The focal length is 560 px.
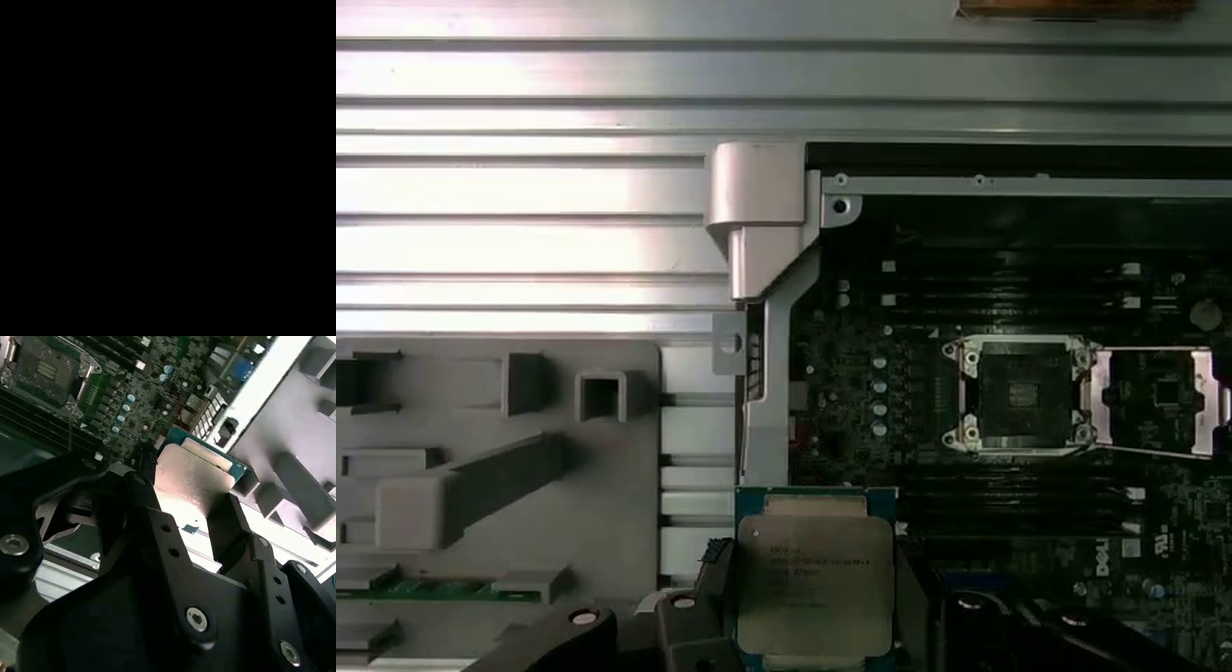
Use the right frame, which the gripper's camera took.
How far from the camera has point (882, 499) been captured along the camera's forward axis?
16.2 cm

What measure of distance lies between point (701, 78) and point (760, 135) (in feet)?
0.18

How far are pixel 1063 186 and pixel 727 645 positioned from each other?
0.19 meters

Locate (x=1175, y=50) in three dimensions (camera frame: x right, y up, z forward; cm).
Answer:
(26.4, 19.8, 36.9)

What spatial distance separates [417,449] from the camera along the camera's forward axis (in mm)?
347

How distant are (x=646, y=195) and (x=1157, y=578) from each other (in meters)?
0.41

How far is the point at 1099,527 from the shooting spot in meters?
0.34

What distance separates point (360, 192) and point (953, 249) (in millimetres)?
393

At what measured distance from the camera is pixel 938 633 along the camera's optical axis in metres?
0.11

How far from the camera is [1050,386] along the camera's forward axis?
0.34 m

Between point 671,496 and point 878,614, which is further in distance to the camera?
point 671,496

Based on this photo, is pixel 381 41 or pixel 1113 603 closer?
pixel 1113 603

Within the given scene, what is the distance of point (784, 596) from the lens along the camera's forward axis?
15.2cm

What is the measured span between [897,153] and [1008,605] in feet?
0.49

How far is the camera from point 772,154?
7.77 inches

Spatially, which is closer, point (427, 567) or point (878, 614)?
point (878, 614)

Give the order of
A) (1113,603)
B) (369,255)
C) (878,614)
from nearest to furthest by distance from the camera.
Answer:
(878,614)
(1113,603)
(369,255)

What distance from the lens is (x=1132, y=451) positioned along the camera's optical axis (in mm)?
347

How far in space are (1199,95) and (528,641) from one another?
0.48 meters

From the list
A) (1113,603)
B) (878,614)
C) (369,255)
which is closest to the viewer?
(878,614)

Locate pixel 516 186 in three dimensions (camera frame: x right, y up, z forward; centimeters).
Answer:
(-17.8, 10.5, 36.7)

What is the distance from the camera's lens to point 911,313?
0.35 meters

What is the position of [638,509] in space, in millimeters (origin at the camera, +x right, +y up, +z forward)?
(-93, -108, 359)
